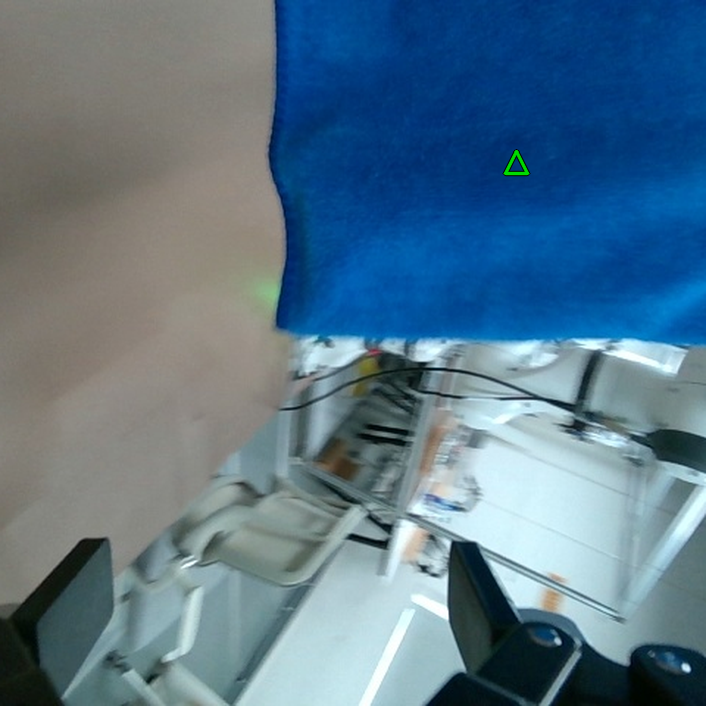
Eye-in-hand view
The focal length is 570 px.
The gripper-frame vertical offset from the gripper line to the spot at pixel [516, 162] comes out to 12 centimeters up.
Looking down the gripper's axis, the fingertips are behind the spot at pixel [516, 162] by 3 centimeters.
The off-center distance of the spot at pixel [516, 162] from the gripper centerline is 8 centimeters to the right.
